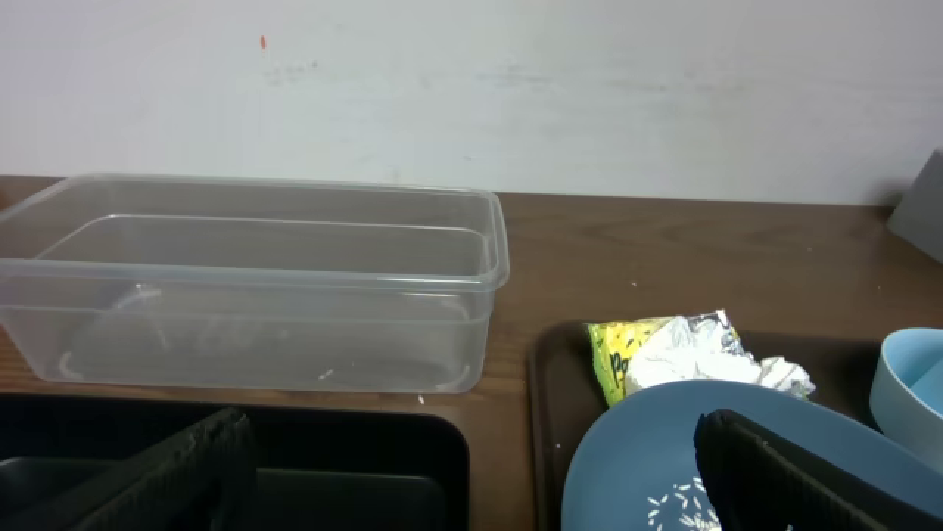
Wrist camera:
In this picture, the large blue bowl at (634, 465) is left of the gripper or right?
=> Right.
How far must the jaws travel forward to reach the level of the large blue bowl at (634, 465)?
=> 11.3 centimetres ahead.
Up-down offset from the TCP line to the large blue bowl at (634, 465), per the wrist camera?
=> Target offset 13.7 centimetres down.
